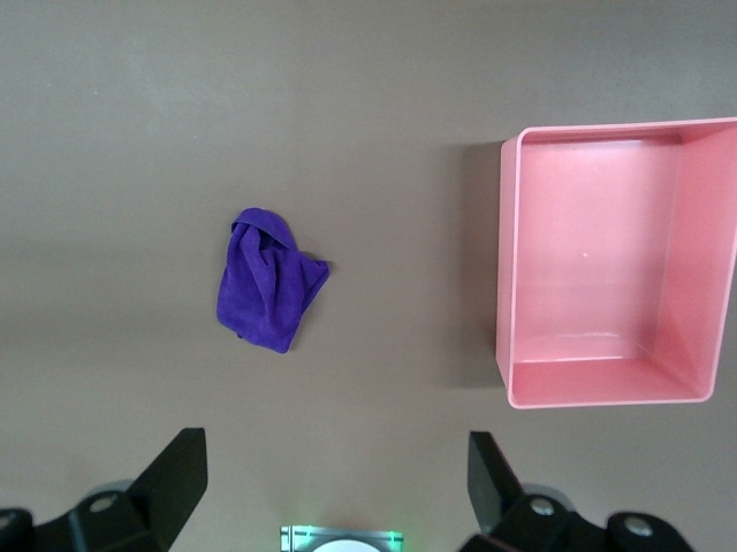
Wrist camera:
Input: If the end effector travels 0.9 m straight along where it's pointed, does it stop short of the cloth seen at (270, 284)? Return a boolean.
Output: false
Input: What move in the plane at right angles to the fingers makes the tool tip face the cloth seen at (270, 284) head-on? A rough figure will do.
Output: left: 0.11 m; up: 0.01 m
